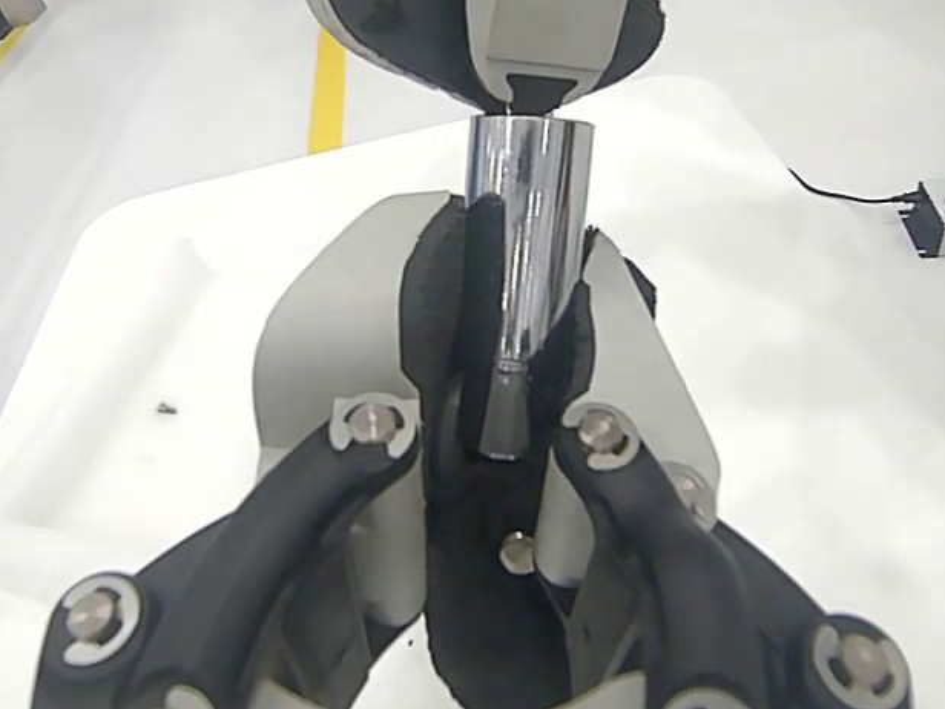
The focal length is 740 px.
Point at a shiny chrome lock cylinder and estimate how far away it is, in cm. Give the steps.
Pixel: (534, 189)
Edge pixels: (511, 456), (533, 116)
Size in pixels = √((533 - 511)² + (456 - 116)²) = 341 px
True size ≈ 5.0 cm
Distance = focal length × true size / size in pixels = 740 × 5.0 / 341 = 10.9 cm
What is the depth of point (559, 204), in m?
0.102
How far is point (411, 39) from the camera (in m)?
0.113
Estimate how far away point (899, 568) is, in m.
0.320
